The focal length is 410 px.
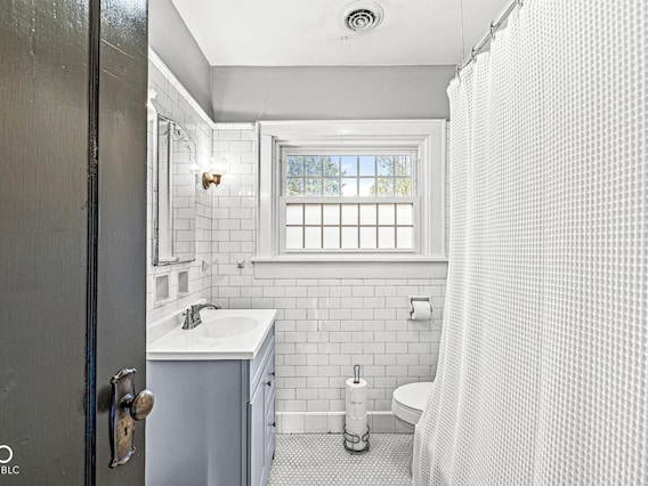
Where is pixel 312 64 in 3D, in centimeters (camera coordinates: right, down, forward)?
(-8, -123, 280)

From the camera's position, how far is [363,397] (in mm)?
2577

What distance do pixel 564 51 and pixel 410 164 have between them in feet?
6.55

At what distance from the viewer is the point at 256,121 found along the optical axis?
2797mm

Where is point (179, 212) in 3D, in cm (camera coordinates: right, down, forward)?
(-76, -16, 214)

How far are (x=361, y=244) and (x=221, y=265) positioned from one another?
39.6 inches

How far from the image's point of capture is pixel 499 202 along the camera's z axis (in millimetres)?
1344

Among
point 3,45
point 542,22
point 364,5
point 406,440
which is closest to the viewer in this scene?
point 3,45

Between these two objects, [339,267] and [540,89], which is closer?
[540,89]

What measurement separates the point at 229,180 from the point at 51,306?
242 cm

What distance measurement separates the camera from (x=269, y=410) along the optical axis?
86.6 inches

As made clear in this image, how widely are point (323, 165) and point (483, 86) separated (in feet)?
5.28

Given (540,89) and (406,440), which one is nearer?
(540,89)

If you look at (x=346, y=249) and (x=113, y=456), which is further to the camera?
(x=346, y=249)

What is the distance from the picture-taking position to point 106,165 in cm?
55

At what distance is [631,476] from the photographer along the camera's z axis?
76 centimetres

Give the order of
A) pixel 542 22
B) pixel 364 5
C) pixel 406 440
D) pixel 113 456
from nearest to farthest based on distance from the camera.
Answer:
pixel 113 456 → pixel 542 22 → pixel 364 5 → pixel 406 440

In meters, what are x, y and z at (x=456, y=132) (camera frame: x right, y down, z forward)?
(0.57, -0.48, 1.77)

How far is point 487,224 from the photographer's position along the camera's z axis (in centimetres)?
143

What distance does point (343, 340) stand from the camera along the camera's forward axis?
9.24 ft

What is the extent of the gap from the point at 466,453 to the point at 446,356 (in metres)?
0.39

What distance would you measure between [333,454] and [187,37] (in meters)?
2.64

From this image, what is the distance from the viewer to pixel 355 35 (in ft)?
8.07
